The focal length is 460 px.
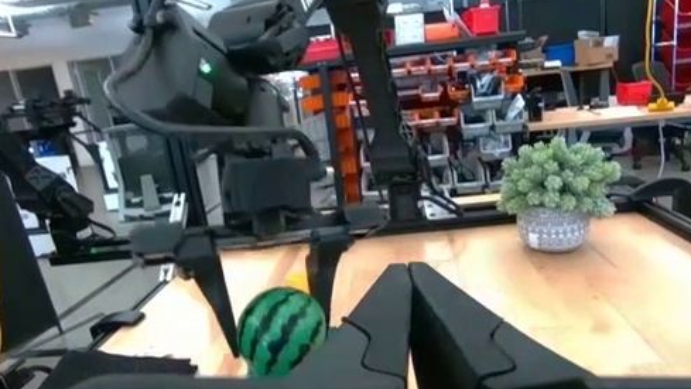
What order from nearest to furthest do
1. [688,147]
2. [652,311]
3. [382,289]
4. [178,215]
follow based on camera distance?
[382,289] → [652,311] → [178,215] → [688,147]

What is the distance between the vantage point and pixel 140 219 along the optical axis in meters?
3.073

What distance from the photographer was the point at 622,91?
2297mm

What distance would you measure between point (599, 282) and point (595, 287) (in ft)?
0.045

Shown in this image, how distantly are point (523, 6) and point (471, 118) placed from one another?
1906 millimetres

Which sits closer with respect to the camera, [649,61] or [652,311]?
[652,311]

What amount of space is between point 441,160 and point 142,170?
2.114 meters

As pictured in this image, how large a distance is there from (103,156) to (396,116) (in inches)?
137.07

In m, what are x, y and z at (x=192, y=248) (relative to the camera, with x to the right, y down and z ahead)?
(-0.102, 0.036, 0.310)

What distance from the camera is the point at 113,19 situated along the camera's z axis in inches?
171.76

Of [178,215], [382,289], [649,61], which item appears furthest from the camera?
[649,61]

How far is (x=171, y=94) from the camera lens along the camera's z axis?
28.3 centimetres

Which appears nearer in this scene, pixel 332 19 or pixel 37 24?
pixel 332 19

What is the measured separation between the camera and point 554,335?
1.365 ft

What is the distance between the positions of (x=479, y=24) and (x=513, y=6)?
1838 millimetres

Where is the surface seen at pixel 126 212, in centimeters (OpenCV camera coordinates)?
(-149.4, 12.7, 316.6)

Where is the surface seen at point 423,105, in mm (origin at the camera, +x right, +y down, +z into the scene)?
(370, -422, 2176)

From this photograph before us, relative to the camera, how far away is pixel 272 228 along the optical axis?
1.073 ft

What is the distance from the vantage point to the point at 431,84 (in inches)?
84.31

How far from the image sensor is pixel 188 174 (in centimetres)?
75.8

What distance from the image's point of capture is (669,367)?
35.4 centimetres

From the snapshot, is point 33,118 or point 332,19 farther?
point 33,118

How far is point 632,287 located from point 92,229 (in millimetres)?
856
